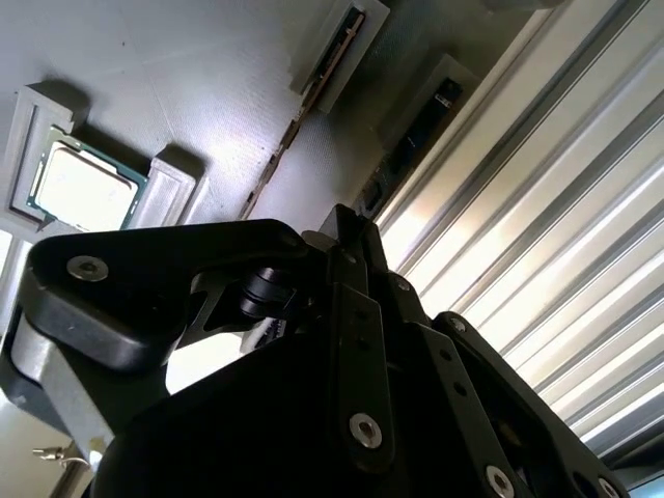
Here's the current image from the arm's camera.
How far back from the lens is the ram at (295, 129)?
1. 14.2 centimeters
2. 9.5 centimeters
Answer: 1. 14.2 centimeters
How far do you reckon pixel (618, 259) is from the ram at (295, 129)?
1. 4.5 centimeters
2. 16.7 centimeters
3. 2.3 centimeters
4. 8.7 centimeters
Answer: 2. 16.7 centimeters
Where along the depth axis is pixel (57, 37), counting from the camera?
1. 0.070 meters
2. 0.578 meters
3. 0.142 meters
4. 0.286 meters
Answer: 3. 0.142 meters
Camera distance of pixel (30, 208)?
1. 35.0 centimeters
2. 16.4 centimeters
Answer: 2. 16.4 centimeters
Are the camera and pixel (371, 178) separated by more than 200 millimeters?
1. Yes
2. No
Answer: 2. No
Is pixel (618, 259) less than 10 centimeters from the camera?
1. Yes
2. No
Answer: 2. No
